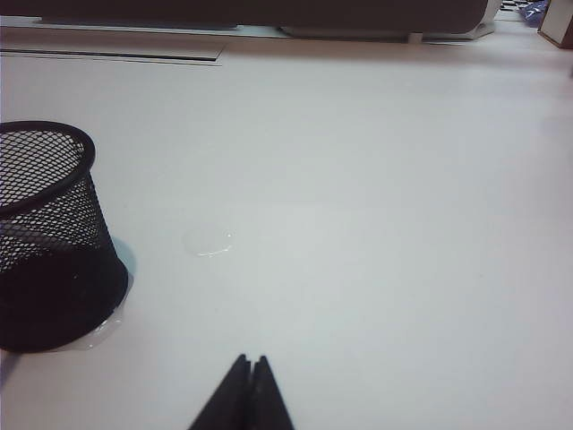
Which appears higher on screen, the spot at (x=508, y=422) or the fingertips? In the image, the fingertips appear higher than the spot at (x=508, y=422).
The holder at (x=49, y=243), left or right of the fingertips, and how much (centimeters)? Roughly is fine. Estimate: 12 cm left.
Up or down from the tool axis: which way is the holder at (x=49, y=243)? Go down.
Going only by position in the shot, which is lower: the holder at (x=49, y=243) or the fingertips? In the shot, the fingertips appear lower than the holder at (x=49, y=243).
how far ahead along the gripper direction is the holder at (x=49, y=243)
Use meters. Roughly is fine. Approx. 0.10 m.
